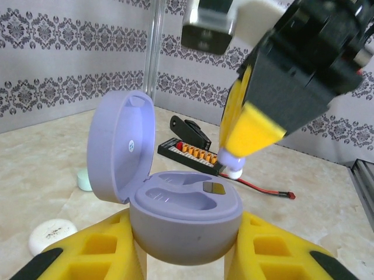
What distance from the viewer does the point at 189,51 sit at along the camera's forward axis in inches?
31.24

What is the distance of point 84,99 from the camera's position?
0.648 m

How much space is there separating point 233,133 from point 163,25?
77.2 cm

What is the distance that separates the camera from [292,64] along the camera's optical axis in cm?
15.7

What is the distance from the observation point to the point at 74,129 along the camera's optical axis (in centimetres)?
54.3

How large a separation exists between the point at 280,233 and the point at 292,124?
9.4 centimetres

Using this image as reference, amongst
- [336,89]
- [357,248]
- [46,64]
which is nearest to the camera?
[336,89]

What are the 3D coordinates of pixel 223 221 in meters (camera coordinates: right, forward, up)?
(0.012, 0.067, -0.023)

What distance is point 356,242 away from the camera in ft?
1.147

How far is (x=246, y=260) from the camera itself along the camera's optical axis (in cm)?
5.7

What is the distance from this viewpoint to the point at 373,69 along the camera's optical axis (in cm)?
59.1

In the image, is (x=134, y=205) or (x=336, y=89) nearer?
(x=134, y=205)

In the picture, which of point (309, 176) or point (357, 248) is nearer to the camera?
point (357, 248)

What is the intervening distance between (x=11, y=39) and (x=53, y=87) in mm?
129

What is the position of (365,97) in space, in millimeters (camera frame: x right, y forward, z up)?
(493, 615, 121)

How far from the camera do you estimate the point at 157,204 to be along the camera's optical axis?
70mm
